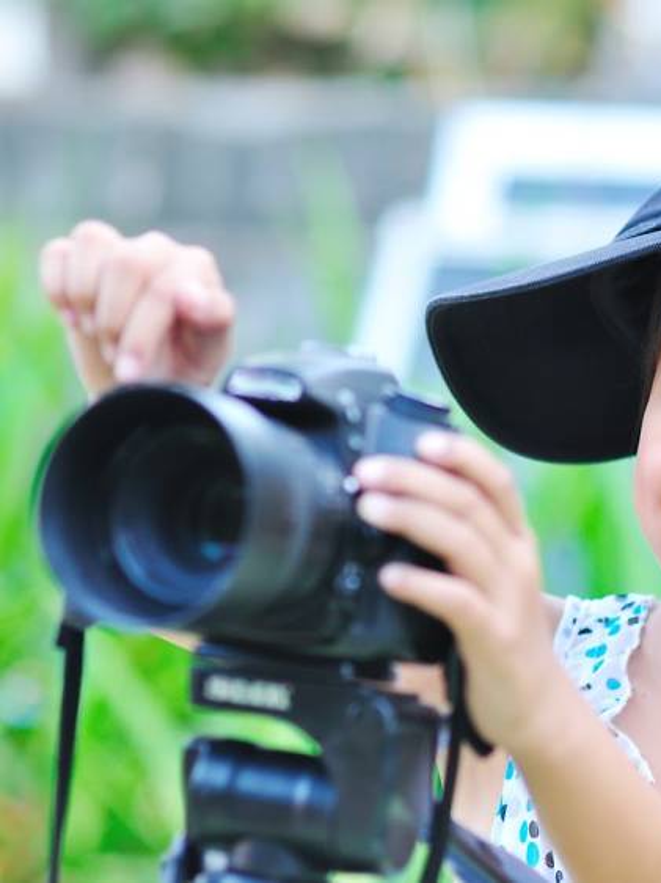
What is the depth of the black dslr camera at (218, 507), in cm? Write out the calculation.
Edges: (48, 564), (441, 564)
Real span ≈ 13.9 cm
Apparent span = 441 - 48 = 393 px
Focal length ≈ 4030 px
Depth = focal length × real span / apparent span = 4030 × 13.9 / 393 = 142.5 cm
